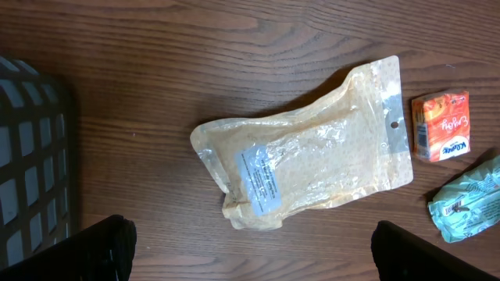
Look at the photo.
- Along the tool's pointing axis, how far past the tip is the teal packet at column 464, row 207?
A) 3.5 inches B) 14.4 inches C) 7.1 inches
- C
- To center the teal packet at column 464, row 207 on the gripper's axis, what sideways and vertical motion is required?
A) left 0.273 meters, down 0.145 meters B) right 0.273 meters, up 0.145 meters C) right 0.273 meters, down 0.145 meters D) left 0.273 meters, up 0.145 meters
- C
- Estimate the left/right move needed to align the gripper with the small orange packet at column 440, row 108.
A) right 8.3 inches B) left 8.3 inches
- A
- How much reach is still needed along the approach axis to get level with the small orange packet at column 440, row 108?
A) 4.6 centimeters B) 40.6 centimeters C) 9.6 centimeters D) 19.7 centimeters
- D
